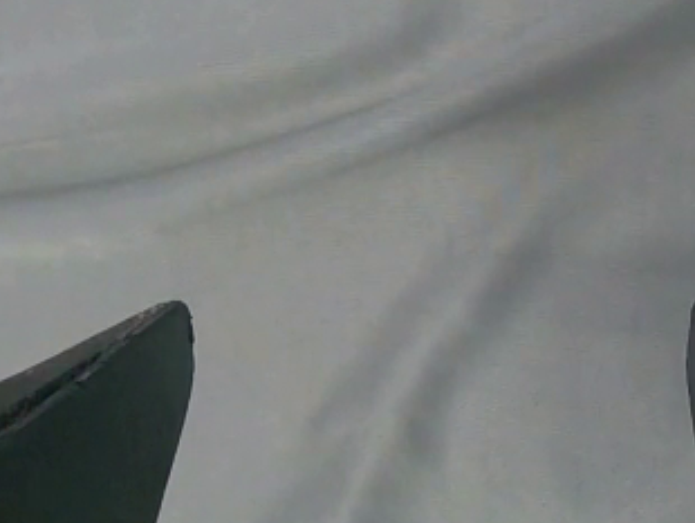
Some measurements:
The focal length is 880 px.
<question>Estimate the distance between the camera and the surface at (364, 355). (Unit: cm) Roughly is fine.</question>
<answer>24cm.</answer>
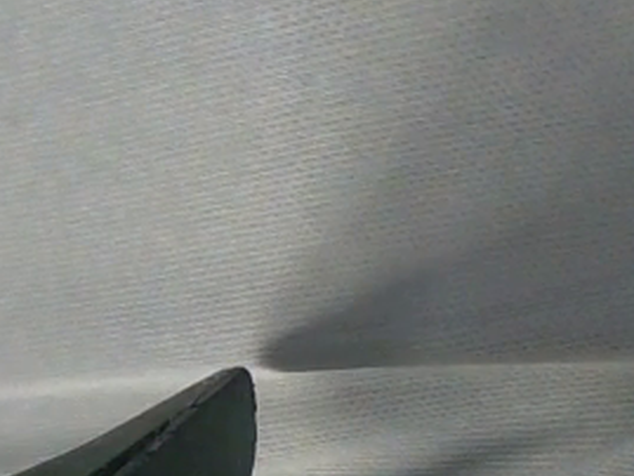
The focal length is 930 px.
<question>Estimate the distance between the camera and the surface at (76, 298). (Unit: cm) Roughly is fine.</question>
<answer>18cm.</answer>
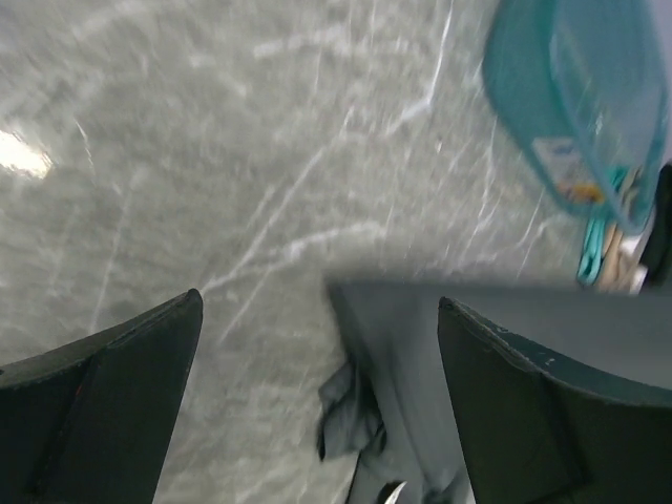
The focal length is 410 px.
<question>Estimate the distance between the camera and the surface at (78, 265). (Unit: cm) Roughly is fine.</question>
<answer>21cm.</answer>
